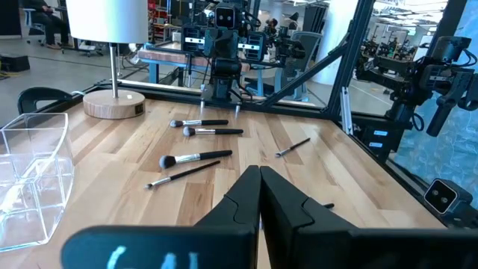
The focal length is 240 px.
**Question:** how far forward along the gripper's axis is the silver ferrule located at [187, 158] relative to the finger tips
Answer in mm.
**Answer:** 306 mm.

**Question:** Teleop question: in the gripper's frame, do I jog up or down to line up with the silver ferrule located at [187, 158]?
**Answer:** Down.

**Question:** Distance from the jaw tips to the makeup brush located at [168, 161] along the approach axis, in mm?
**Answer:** 282 mm.

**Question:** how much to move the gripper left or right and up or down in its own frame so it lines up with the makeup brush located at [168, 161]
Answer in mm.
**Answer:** Left: 136 mm, then down: 127 mm.

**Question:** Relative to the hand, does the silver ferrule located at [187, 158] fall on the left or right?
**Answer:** Left.

